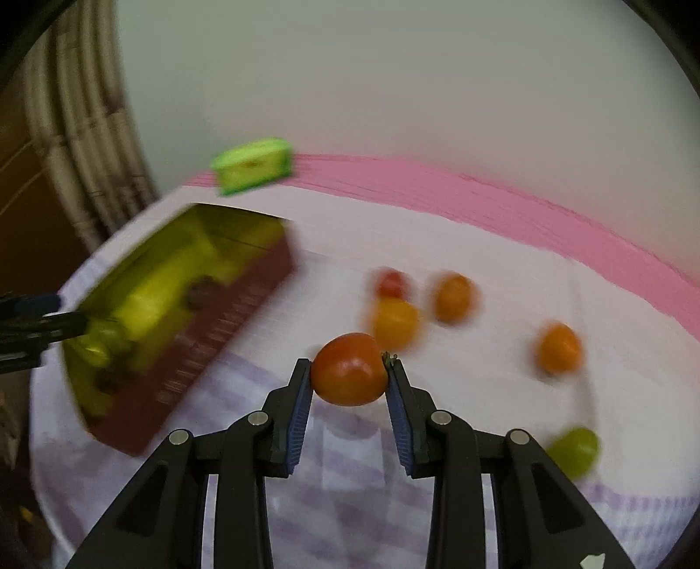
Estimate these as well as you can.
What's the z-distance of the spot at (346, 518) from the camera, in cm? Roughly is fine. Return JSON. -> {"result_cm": 11}
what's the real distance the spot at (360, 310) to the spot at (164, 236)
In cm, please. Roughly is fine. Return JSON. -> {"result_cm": 25}
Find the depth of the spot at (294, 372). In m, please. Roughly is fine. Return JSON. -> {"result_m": 0.10}
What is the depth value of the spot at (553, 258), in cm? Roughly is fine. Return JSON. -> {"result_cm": 23}
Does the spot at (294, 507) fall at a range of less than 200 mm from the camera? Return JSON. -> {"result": true}
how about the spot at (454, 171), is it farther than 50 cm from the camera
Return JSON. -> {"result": false}
